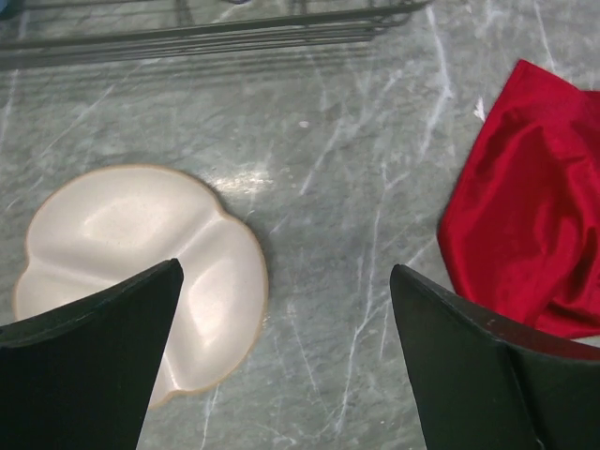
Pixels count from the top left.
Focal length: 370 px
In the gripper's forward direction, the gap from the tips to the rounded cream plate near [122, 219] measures 0.127 m.
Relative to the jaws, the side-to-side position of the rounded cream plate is 0.152 m to the left.
